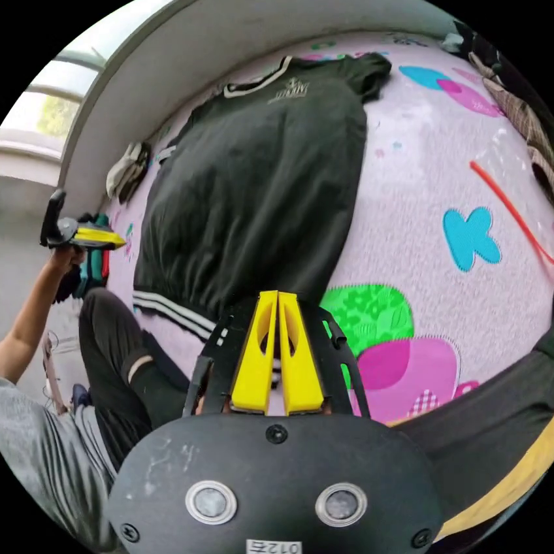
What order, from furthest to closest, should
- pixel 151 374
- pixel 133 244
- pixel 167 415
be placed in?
pixel 133 244, pixel 151 374, pixel 167 415

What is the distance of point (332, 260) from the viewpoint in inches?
9.60

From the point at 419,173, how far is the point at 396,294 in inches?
7.39

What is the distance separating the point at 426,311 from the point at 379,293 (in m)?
0.068

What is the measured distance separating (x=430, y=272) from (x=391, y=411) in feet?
0.630

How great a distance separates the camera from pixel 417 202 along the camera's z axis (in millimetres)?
203

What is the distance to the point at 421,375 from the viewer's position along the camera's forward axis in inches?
6.84

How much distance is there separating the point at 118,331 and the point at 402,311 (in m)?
0.628

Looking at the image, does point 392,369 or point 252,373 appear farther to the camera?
point 392,369

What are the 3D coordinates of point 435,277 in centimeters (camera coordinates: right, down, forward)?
(20.3, -0.3, 18.5)

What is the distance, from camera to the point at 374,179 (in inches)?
9.18

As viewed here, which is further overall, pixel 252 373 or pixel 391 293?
pixel 391 293

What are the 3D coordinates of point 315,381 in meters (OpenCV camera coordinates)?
(0.015, 0.040, 0.062)

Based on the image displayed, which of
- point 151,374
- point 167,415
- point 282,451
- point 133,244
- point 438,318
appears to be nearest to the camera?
point 282,451

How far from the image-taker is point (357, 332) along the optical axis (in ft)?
0.721

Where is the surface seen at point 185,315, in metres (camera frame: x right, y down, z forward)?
(-0.188, 0.077, 0.346)

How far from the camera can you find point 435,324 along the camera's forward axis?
17.8 centimetres

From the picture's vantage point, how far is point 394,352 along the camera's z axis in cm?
19.5

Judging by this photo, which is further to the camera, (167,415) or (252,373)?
(167,415)

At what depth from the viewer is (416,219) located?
20.2 centimetres

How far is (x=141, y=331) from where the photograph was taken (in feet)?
1.475

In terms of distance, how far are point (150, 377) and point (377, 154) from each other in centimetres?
63.7

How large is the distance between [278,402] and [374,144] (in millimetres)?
446
